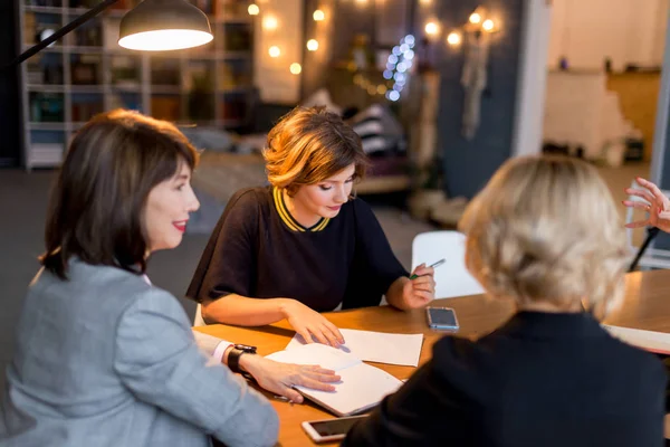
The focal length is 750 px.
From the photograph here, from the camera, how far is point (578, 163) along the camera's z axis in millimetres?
1105

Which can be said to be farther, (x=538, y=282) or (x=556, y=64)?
(x=556, y=64)

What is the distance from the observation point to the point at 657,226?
2.11m

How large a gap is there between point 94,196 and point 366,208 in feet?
3.97

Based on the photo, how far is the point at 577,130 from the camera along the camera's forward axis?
967cm

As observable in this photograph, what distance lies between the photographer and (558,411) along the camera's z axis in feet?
3.29

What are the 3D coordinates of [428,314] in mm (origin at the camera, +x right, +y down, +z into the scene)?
(255, 249, 2055)

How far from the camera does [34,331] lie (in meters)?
1.23

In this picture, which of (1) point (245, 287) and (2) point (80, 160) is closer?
(2) point (80, 160)

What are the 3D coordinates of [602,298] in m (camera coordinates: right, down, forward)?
(0.39, 0.11, 1.11)

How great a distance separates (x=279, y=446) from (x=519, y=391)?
53cm

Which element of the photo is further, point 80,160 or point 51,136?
point 51,136

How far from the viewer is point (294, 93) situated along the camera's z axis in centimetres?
909

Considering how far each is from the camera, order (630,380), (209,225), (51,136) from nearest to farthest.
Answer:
1. (630,380)
2. (209,225)
3. (51,136)

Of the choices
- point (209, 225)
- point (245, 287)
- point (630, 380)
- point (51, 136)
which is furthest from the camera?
point (51, 136)

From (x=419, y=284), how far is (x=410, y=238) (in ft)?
12.7

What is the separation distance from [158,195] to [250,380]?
55 cm

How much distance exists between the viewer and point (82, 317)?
3.88 ft

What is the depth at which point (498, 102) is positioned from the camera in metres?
6.16

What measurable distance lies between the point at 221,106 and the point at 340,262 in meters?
7.05

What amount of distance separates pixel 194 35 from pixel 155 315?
3.34 ft

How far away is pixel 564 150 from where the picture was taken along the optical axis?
943cm

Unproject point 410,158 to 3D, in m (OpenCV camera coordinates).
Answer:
(0.70, -0.60, 6.95)
